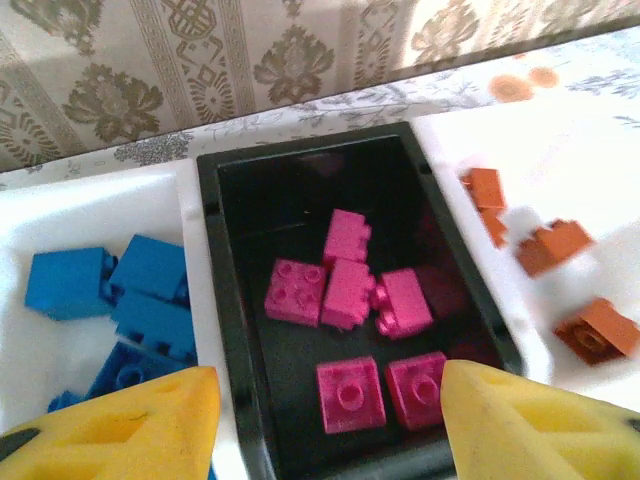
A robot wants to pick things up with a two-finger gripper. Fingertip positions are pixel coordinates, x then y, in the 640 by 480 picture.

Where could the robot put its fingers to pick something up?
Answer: [[505, 217], [588, 290]]

